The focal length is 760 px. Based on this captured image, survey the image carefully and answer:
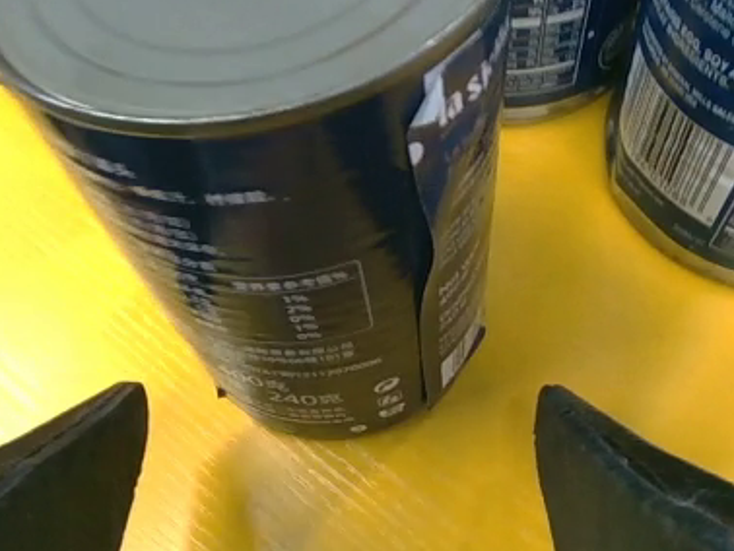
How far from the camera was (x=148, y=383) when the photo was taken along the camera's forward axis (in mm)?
183

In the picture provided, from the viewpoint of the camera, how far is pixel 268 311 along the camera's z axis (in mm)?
113

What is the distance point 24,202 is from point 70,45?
13.9 cm

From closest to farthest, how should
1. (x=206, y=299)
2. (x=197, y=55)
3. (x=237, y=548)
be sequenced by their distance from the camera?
(x=197, y=55), (x=206, y=299), (x=237, y=548)

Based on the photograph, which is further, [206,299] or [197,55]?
[206,299]

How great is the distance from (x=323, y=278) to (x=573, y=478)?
54mm

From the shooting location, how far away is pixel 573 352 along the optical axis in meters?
0.178

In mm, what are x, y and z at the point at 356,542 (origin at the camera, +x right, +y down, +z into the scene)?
(-2, 57, 160)

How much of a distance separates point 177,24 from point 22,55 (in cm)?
1.9

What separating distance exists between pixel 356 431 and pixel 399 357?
3.4 cm

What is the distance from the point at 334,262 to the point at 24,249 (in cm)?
13.6

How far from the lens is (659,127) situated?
0.540 ft

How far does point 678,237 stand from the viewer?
0.589 ft

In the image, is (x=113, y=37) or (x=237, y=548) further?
(x=237, y=548)

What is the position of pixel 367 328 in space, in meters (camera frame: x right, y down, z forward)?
(0.000, 0.009, 0.122)

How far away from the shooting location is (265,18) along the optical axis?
0.092 meters

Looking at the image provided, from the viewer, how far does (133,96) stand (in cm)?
8.6

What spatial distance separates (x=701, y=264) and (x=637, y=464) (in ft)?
0.314

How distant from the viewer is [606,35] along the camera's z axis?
0.630 feet

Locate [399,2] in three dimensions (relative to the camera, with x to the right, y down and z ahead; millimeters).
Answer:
(4, -32, 90)

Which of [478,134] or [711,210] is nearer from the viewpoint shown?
[478,134]

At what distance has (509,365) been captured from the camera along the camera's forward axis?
0.583 feet

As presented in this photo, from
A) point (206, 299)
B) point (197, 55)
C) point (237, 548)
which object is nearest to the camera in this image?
point (197, 55)
